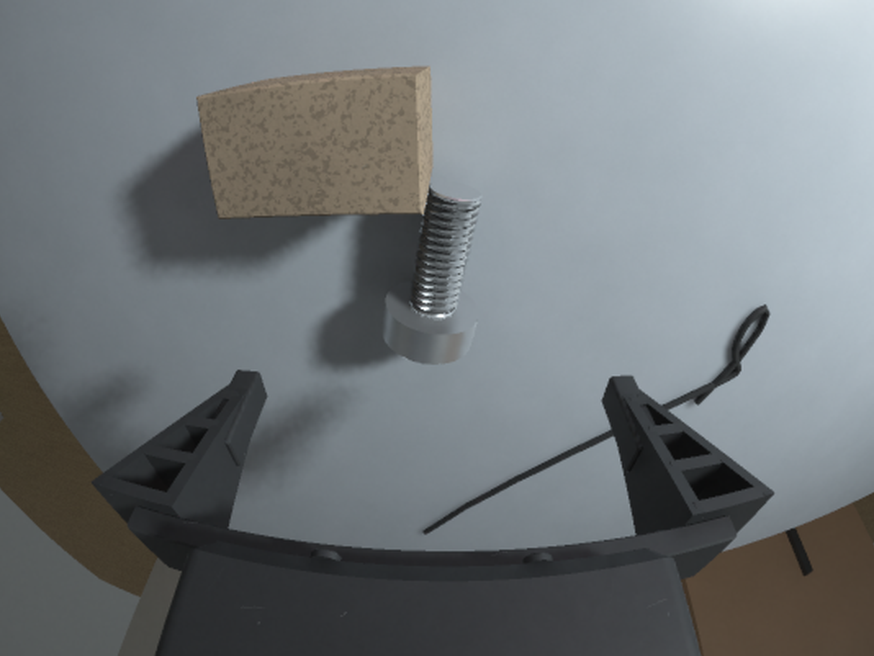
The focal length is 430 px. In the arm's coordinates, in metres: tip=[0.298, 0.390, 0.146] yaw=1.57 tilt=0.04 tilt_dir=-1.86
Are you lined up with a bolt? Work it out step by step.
Bolt: pixel (437, 282)
Going straight down, the gripper lands at: (441, 289)
Error right in the image: about -0.001 m
Error up in the image: about 0.004 m
Image right, in the arm's axes = (cos(yaw), sin(yaw)) = (cos(1.57), sin(1.57)) = (0.001, 1.000)
Image up, in the arm's axes = (-sin(yaw), cos(yaw)) = (-1.000, 0.001)
Move = error right * image right + error up * image up = -0.001 * (0.001, 1.000) + 0.004 * (-1.000, 0.001) = (-0.004, -0.001) m
Goal = tip + move = (0.298, 0.390) + (-0.004, -0.001) = (0.294, 0.389) m
Distance to move = sqrt((-0.004)^2 + (-0.001)^2) = 0.004 m
Lined up (within 0.02 m)? 0.004 < 0.02, so yes
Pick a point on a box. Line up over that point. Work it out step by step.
Box: pixel (321, 144)
Going straight down, the gripper lands at: (441, 289)
Error right in the image: about -0.032 m
Error up in the image: about 0.060 m
Image right, in the arm's axes = (cos(yaw), sin(yaw)) = (cos(1.57), sin(1.57)) = (0.001, 1.000)
Image up, in the arm's axes = (-sin(yaw), cos(yaw)) = (-1.000, 0.001)
Move = error right * image right + error up * image up = -0.032 * (0.001, 1.000) + 0.060 * (-1.000, 0.001) = (-0.060, -0.032) m
Goal = tip + move = (0.298, 0.390) + (-0.060, -0.032) = (0.238, 0.358) m
Distance to move = sqrt((-0.060)^2 + (-0.032)^2) = 0.068 m
Lined up before moving (within 0.02 m)? 0.068 >= 0.02, so no
